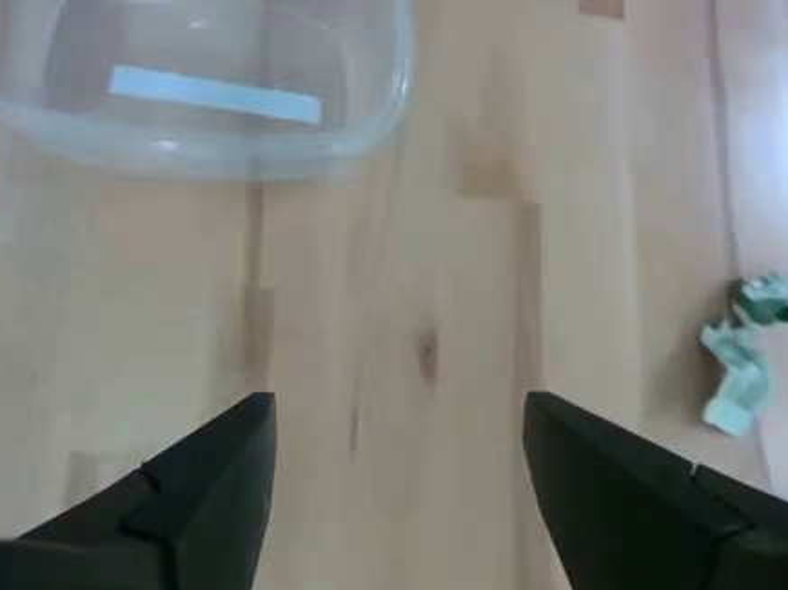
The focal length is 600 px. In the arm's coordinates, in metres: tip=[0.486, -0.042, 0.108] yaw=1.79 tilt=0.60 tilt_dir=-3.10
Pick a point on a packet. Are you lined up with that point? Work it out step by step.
Packet: pixel (752, 345)
Where the gripper would land, going straight down: (346, 443)
Error right in the image: about 0.168 m
Error up in the image: about 0.040 m
Image right, in the arm's axes = (cos(yaw), sin(yaw)) = (cos(1.79), sin(1.79)) = (-0.217, 0.976)
Image up, in the arm's axes = (-sin(yaw), cos(yaw)) = (-0.976, -0.217)
Move = error right * image right + error up * image up = 0.168 * (-0.217, 0.976) + 0.040 * (-0.976, -0.217) = (-0.075, 0.155) m
Target = tip + move = (0.486, -0.042) + (-0.075, 0.155) = (0.411, 0.113) m
Length of the move = sqrt((-0.075)^2 + 0.155^2) = 0.172 m
Lined up (within 0.02 m)? 0.172 >= 0.02, so no
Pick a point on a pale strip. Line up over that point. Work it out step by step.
Pale strip: pixel (218, 95)
Where the gripper would land, going straight down: (346, 443)
Error right in the image: about -0.053 m
Error up in the image: about 0.134 m
Image right, in the arm's axes = (cos(yaw), sin(yaw)) = (cos(1.79), sin(1.79)) = (-0.217, 0.976)
Image up, in the arm's axes = (-sin(yaw), cos(yaw)) = (-0.976, -0.217)
Move = error right * image right + error up * image up = -0.053 * (-0.217, 0.976) + 0.134 * (-0.976, -0.217) = (-0.119, -0.081) m
Target = tip + move = (0.486, -0.042) + (-0.119, -0.081) = (0.367, -0.123) m
Length of the move = sqrt((-0.119)^2 + (-0.081)^2) = 0.144 m
Lined up already (within 0.02 m)? 0.144 >= 0.02, so no
